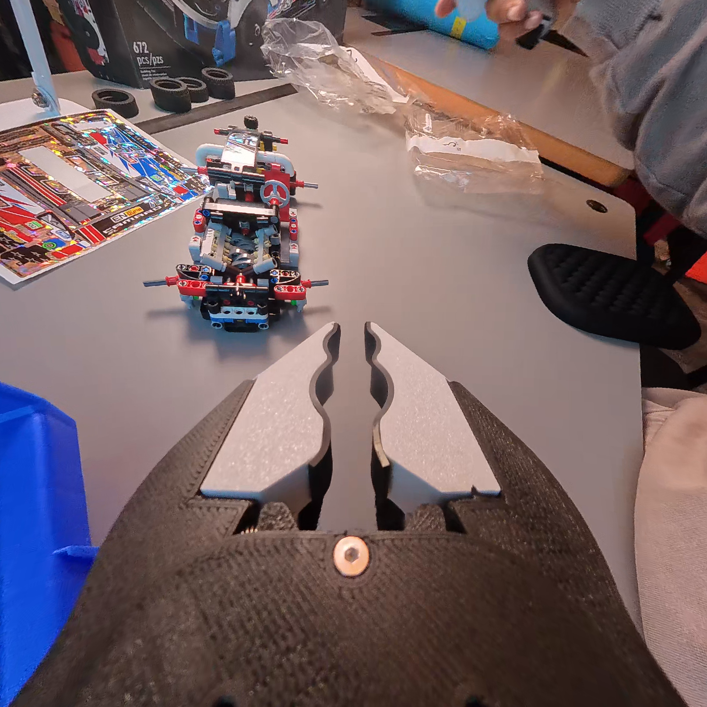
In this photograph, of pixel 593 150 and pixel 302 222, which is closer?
pixel 302 222

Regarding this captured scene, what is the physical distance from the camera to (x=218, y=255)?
213mm

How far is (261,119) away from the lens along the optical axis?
16.54 inches

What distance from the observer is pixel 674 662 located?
16.0cm

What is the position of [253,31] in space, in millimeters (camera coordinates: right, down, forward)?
(-149, -483, 445)

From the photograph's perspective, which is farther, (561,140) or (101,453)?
(561,140)

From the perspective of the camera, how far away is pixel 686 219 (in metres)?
0.324

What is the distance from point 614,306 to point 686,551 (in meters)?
0.215

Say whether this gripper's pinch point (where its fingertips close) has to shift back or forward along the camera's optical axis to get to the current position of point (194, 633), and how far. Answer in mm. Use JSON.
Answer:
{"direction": "back", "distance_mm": 111}

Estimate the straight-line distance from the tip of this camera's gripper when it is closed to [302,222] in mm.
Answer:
208

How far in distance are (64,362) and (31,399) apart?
0.083m

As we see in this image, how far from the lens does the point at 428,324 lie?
0.873ft

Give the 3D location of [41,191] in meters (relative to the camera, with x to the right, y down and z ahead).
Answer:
(-0.268, -0.139, 0.254)

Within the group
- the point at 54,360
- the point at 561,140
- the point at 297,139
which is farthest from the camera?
the point at 561,140

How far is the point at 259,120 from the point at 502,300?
1.347 ft

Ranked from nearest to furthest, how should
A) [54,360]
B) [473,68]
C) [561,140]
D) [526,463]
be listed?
[526,463]
[54,360]
[561,140]
[473,68]

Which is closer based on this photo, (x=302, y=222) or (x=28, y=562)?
(x=28, y=562)

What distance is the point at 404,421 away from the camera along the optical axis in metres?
0.081

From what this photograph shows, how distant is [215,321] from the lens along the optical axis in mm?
210

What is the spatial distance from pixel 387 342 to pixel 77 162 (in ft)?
1.199

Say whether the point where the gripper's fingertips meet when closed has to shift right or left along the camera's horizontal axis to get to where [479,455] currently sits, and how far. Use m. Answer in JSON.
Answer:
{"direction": "right", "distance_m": 0.031}

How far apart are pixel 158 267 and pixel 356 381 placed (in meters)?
0.187

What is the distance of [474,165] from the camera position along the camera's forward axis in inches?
18.02

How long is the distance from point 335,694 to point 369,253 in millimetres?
306

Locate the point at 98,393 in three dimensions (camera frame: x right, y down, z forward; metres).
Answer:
(-0.155, 0.024, 0.181)

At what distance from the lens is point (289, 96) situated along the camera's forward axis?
482 mm

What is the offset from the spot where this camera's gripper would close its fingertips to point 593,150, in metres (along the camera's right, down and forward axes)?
(0.411, -0.333, 0.355)
